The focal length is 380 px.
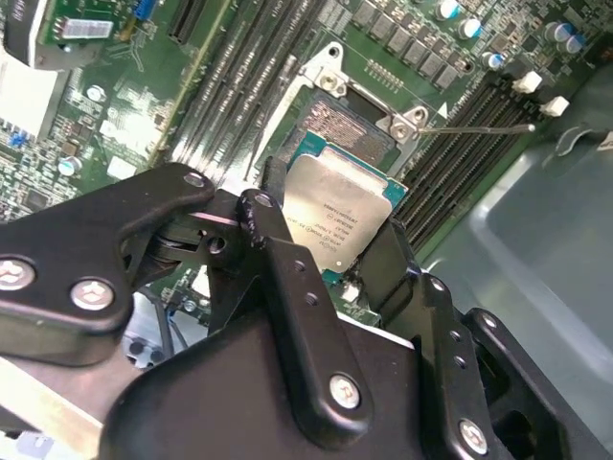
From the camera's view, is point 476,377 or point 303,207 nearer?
point 476,377

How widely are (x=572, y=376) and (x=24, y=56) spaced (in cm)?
22.2

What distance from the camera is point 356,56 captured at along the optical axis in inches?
7.55

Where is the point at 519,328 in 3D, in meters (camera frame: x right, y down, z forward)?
(0.094, 0.044, 0.164)

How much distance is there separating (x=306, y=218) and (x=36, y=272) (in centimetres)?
10.5

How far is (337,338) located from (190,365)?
2.7 cm

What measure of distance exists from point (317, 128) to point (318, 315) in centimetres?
14.9

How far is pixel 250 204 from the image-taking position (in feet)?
0.353

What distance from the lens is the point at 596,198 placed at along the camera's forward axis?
0.165m

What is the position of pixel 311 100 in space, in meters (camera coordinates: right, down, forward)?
(0.004, -0.067, 0.199)

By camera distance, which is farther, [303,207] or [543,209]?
[543,209]

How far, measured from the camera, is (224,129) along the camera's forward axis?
0.205 meters

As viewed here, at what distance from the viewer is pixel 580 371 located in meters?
0.133

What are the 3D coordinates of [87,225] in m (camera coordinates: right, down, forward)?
(-0.041, 0.000, 0.071)

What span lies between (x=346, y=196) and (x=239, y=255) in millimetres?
56

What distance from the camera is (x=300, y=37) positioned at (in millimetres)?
187

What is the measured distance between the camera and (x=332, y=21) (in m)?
0.185

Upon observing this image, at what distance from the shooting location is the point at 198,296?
258 mm

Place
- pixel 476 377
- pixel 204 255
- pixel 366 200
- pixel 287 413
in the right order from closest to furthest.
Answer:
pixel 287 413
pixel 476 377
pixel 204 255
pixel 366 200

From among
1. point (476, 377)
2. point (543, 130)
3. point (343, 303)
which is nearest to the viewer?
point (476, 377)

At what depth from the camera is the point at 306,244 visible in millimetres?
158

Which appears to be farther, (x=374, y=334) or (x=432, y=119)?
(x=432, y=119)

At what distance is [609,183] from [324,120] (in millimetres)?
135
